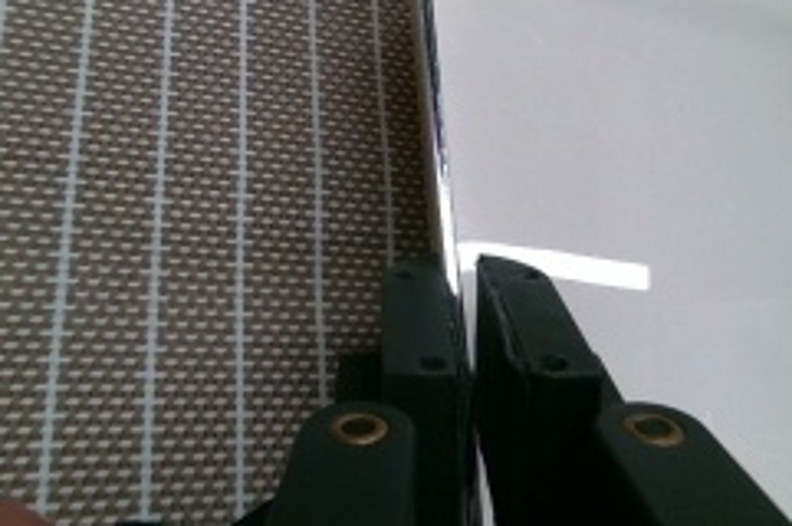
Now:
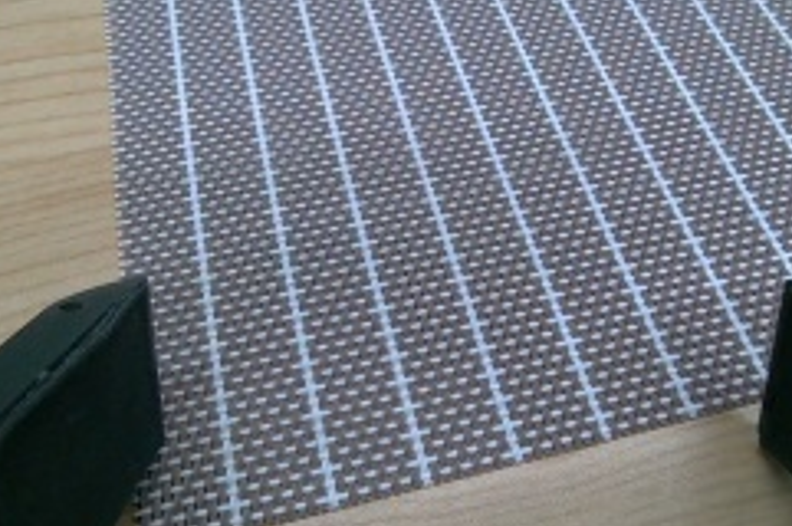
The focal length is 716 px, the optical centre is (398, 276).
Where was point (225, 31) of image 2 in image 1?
out of view
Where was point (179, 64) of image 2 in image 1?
out of view
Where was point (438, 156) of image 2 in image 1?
out of view
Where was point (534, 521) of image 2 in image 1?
out of view
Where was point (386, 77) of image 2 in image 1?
out of view
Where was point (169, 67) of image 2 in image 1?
out of view
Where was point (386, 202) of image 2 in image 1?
out of view
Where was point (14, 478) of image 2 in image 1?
on the gripper
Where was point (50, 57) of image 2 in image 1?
out of view
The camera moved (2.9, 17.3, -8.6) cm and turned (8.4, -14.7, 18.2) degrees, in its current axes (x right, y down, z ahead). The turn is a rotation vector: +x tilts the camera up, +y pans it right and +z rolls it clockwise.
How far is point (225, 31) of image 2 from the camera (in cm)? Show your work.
Match in image 1: out of view, so can't triangulate
Depth by eye ≈ 13.9 cm
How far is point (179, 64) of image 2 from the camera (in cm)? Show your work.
Match in image 1: out of view, so can't triangulate
Depth by eye ≈ 13.5 cm
